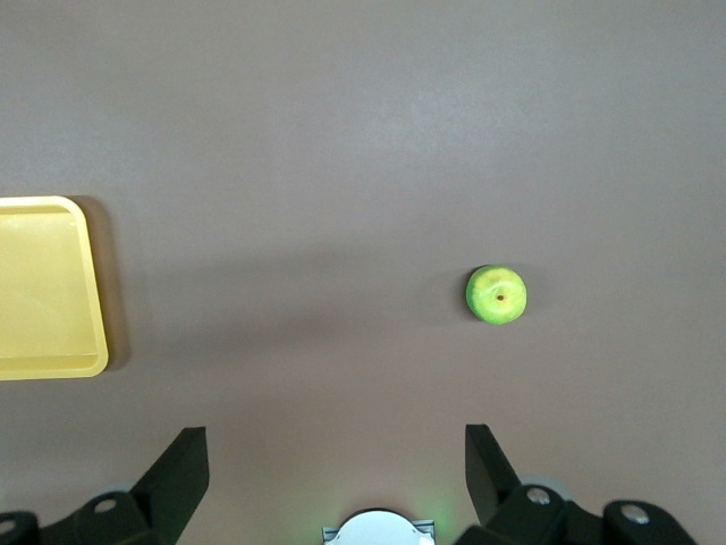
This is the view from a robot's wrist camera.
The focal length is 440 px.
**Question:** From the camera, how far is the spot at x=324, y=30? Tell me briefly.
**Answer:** The camera sees the spot at x=324, y=30 at a depth of 22.2 in.

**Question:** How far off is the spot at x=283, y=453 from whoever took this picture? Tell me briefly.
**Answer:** The camera sees the spot at x=283, y=453 at a depth of 27.5 in.

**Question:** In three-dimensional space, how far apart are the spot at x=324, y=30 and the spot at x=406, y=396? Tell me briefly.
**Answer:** Going straight from the spot at x=324, y=30 to the spot at x=406, y=396 covers 20.9 in.

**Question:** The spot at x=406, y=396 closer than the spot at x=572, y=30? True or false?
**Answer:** false

